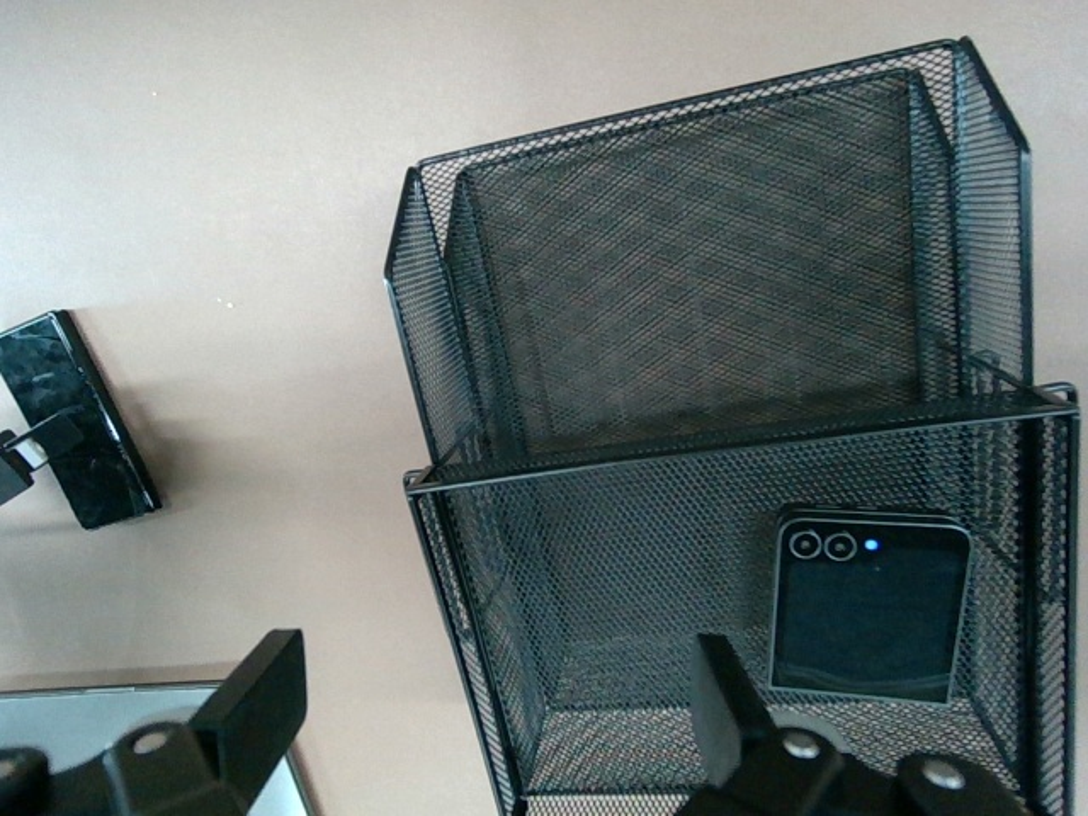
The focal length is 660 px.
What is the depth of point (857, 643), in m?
0.268
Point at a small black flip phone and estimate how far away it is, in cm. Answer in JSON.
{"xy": [869, 606], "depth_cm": 26.3}
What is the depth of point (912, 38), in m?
0.325
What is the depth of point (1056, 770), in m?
0.268
